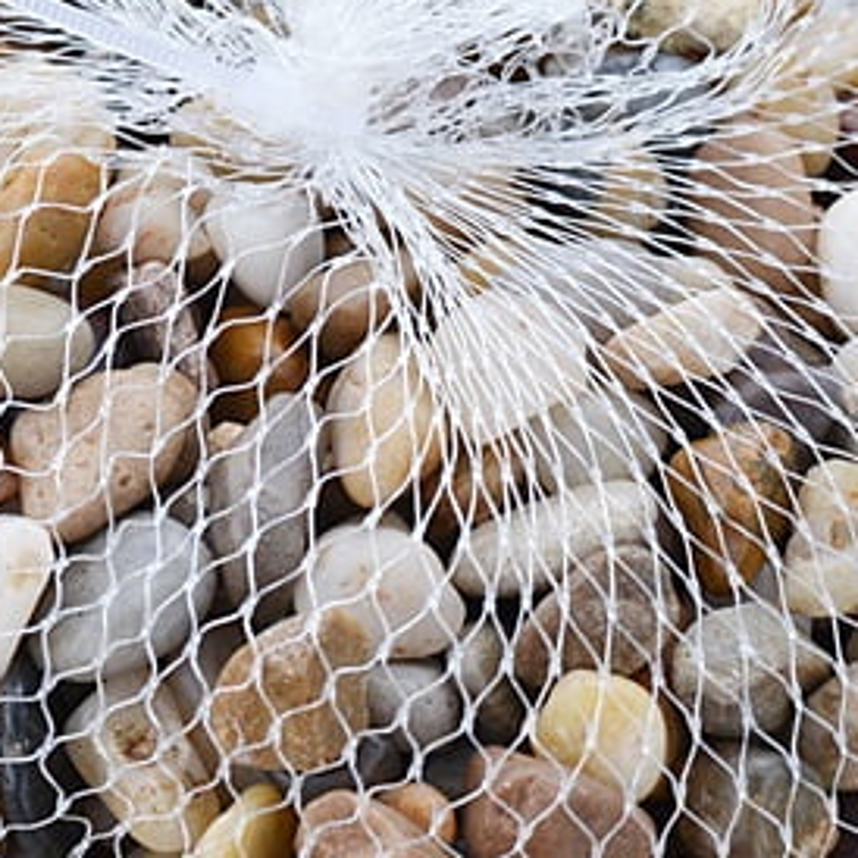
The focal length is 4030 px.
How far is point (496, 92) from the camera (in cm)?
41.3
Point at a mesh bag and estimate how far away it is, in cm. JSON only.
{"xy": [289, 439], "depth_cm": 39.1}
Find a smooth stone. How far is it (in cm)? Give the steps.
Position in the image: (261, 505)
Opposite edges: (245, 618), (277, 399)
Size in pixels = √((277 − 245)² + (618 − 399)²) = 221 px
Real size ≈ 2.1 cm
Distance from the camera = focal length × real size ÷ size in pixels = 4030 × 2.1 ÷ 221 = 38.3 cm
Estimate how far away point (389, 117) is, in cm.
41.0
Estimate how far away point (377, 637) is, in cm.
38.4
